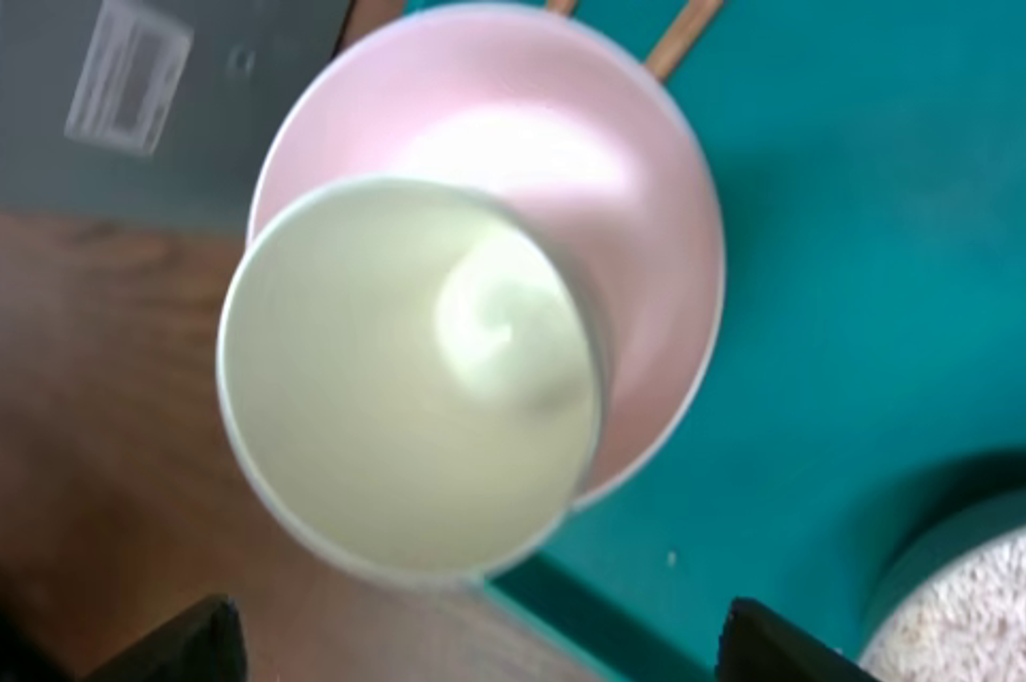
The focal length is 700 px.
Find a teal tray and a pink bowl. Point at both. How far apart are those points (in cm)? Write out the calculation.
Teal tray: pixel (954, 237), depth ≈ 16.5 cm
Pink bowl: pixel (666, 195), depth ≈ 14.4 cm
Gap in the image plane ≈ 7.5 cm
Depth gap = 16.5 − 14.4 = 2.1 cm
Distance = √(gap in the image plane² + depth gap²) = √(7.5² + 2.1²) = 7.8 cm
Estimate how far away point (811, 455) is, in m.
0.184
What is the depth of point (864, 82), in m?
0.165
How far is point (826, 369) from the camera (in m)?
0.179
